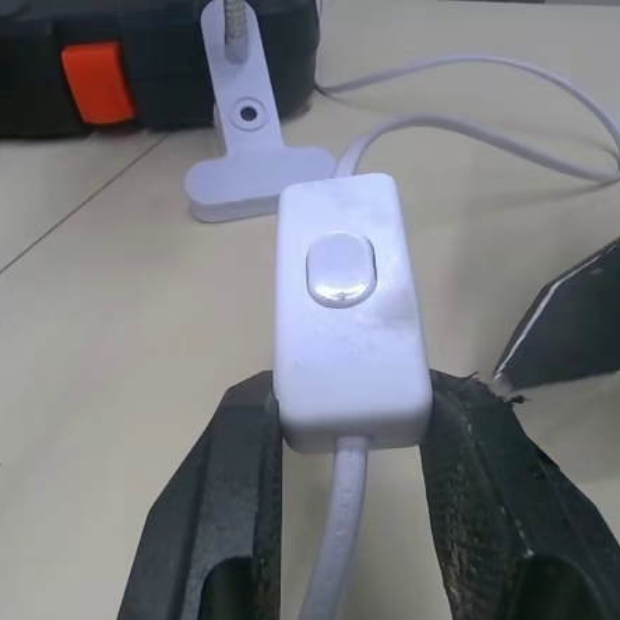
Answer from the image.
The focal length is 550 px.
Query: how wide the switch at x=345, y=302 is, in centimeters? No need to be exact. Number only.
Result: 1
Query: Find the distance between the switch at x=345, y=302 and the camera. Measure in centimeters. No need to be exact. Number only.
Result: 9
